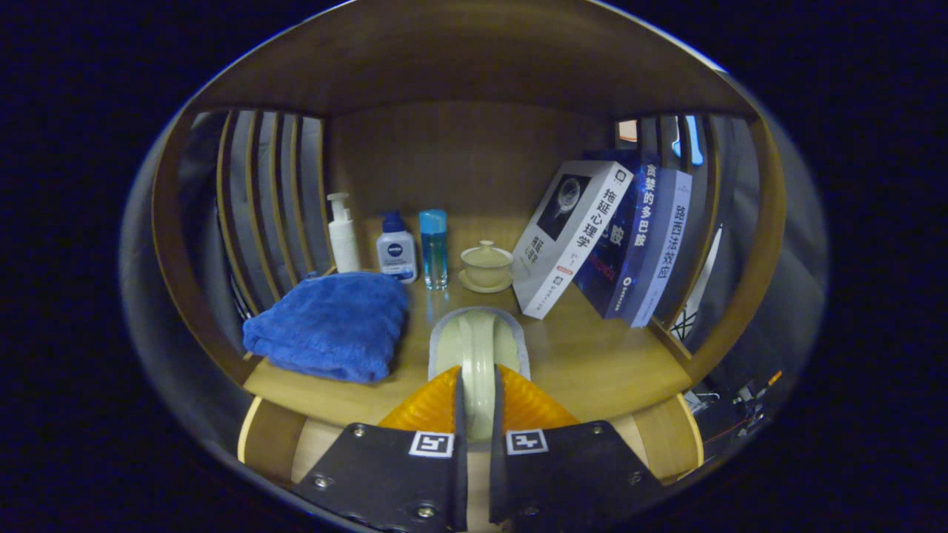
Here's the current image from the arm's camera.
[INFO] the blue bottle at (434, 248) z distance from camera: 0.364m
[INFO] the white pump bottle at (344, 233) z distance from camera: 0.352m
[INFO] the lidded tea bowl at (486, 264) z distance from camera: 0.353m
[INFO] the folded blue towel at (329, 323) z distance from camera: 0.210m
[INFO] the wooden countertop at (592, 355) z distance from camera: 0.256m
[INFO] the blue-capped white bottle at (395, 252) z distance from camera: 0.376m
